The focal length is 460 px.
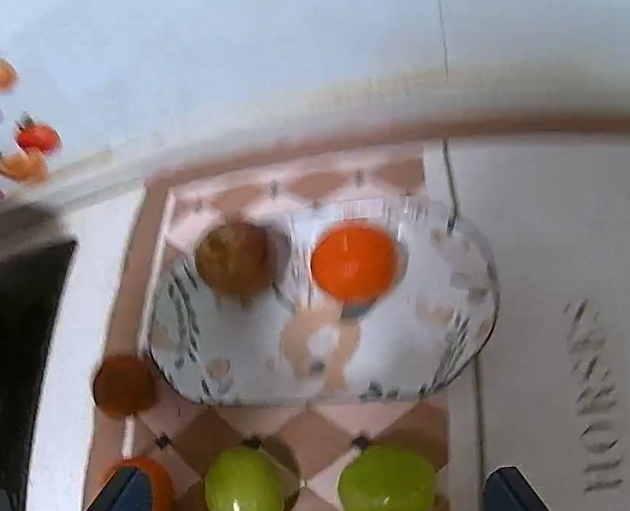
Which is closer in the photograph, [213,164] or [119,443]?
[119,443]

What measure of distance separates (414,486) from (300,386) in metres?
0.12

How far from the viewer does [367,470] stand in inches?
9.96

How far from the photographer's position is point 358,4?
351 millimetres

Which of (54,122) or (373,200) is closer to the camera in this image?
(373,200)

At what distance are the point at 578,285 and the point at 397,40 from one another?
259 mm

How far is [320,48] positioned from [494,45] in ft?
0.52

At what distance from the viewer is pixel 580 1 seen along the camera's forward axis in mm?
311

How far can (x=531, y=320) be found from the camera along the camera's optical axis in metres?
0.32

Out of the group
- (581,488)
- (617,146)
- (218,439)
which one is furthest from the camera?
(617,146)

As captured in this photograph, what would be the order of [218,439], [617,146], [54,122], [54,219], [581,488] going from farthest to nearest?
1. [54,219]
2. [54,122]
3. [617,146]
4. [218,439]
5. [581,488]

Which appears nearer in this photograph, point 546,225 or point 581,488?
point 581,488

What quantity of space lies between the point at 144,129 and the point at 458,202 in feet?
1.11

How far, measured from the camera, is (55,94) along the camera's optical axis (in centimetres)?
41.6

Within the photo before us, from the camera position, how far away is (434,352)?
1.030 feet

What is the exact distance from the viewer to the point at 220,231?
1.164 feet

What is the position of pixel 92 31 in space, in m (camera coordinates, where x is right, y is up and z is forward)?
(-0.202, 0.219, 0.358)

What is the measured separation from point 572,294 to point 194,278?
0.32 metres

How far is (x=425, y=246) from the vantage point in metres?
0.36

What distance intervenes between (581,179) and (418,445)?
0.28m

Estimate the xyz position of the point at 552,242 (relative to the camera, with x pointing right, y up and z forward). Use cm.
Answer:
(19.4, 1.8, 34.4)

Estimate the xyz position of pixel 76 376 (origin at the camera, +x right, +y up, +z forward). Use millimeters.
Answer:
(-242, -113, 409)

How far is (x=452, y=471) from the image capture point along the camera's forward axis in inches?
10.85
